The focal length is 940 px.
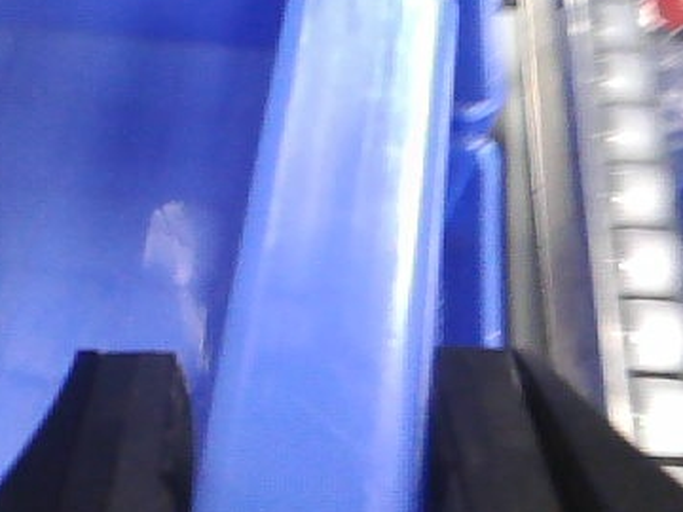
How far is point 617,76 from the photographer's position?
474 mm

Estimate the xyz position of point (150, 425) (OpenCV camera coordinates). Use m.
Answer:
(-0.020, 0.017, 0.099)

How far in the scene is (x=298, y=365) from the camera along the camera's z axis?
111mm

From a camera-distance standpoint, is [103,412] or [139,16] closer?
[103,412]

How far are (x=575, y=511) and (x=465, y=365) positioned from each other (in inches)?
1.03

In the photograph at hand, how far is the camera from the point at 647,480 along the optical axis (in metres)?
0.09

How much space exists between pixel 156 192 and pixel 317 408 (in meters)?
0.20

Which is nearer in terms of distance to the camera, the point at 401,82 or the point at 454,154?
the point at 401,82

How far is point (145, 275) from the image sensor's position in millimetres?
282

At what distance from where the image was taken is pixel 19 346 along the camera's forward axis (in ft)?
0.89

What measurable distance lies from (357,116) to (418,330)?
0.03m

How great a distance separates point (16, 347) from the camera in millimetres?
271

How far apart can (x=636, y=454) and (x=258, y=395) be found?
41mm

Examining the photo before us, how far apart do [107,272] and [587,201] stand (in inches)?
9.65

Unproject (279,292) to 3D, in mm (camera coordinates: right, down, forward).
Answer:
(-8, 4, 115)

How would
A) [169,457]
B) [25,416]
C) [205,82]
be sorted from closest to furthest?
[169,457] < [25,416] < [205,82]

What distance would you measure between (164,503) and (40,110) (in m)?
0.24

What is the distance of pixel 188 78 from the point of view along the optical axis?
30.9 cm

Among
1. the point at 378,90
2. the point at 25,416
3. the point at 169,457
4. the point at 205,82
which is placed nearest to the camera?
the point at 169,457

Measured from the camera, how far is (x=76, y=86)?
307 millimetres

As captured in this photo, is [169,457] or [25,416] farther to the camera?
[25,416]

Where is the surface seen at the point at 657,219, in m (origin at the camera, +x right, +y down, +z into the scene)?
(0.142, -0.017, 0.434)

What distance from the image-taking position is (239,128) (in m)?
0.30
